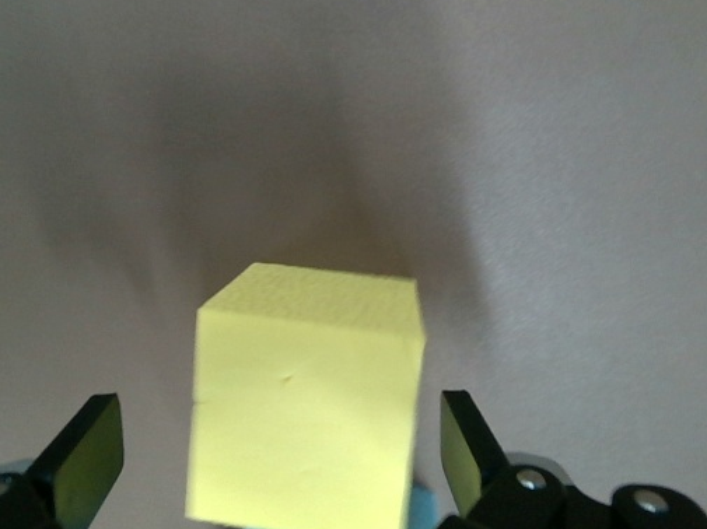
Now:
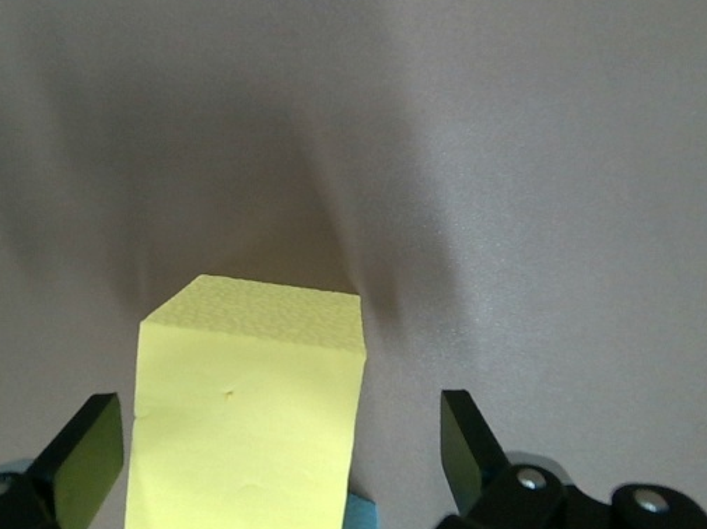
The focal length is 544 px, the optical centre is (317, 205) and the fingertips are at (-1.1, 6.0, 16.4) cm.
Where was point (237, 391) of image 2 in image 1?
[294, 377]
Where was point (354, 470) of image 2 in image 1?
[411, 459]
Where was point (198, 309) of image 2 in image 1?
[254, 296]
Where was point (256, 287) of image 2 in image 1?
[310, 274]
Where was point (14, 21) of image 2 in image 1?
[70, 17]
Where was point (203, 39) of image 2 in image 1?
[253, 27]
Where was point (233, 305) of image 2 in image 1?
[288, 292]
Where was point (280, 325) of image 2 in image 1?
[336, 311]
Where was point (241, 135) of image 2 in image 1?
[292, 122]
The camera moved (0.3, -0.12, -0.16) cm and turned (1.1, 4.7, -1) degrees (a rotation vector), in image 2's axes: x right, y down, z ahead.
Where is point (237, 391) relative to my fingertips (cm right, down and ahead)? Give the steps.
In image 1: (294, 377)
Lens distortion: small, but the shift is too small to rely on once the turn is undone
Estimated depth ≈ 13.9 cm
Right of the camera = (x - centre x) * depth / focal length = (237 - 317) * 13.9 / 544 = -2.0 cm
Down from the camera = (y - centre y) * depth / focal length = (391 - 205) * 13.9 / 544 = 4.8 cm
From the fingertips = (right, down, depth) - fingertips = (-2.0, 4.8, 13.9) - (-1.1, 6.0, 16.4) = (-0.9, -1.2, -2.5) cm
If I closed now, would that point be between the fingertips? maybe
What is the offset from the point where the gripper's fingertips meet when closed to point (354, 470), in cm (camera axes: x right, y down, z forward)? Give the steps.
In image 1: (411, 459)
Lens distortion: small
Corrected for the turn = (411, 459) rotated by (-1.1, -4.7, 1) degrees = (362, 470)
Disparity in x = 362 - 354 = 8 px, too small to triangulate
Estimated depth ≈ 20.3 cm
Right of the camera = (x - centre x) * depth / focal length = (354 - 317) * 20.3 / 544 = 1.4 cm
Down from the camera = (y - centre y) * depth / focal length = (470 - 205) * 20.3 / 544 = 9.9 cm
From the fingertips = (right, down, depth) - fingertips = (1.4, 9.9, 20.3) - (-1.1, 6.0, 16.4) = (2.5, 3.9, 3.9) cm
If I closed now, would that point be between the fingertips? no
